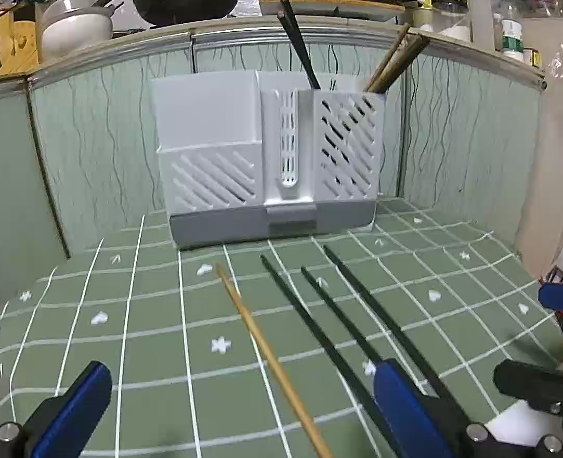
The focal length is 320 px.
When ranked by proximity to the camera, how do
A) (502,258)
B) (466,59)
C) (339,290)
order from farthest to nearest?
(466,59), (502,258), (339,290)

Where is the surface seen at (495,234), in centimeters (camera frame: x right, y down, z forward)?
(29.8, -0.5, 37.3)

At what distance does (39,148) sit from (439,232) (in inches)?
35.69

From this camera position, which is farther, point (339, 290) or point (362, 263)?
point (362, 263)

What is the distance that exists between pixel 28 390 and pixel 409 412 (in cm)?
23.7

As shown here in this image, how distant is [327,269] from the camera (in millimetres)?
300

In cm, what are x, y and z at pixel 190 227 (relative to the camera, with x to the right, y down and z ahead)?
(-9.4, -0.3, 32.3)

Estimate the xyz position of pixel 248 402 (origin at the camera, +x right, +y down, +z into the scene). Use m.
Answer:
(-0.018, 0.104, 0.171)

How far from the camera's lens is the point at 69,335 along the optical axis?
0.207m

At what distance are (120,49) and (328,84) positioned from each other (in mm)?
508

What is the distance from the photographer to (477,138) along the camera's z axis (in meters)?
0.658

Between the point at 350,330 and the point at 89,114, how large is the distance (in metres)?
0.735

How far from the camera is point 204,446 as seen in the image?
0.142 meters

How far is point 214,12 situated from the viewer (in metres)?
0.792

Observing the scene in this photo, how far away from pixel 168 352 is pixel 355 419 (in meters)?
0.135

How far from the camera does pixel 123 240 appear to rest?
35.7 cm

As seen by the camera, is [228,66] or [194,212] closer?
[194,212]

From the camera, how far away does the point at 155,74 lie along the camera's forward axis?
0.606 metres

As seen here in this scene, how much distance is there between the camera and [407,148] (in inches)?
26.63

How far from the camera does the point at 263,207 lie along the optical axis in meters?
0.335

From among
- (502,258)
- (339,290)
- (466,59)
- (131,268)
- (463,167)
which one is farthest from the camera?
(463,167)

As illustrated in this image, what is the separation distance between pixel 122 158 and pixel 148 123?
111 millimetres

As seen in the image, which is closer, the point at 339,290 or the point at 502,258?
the point at 339,290
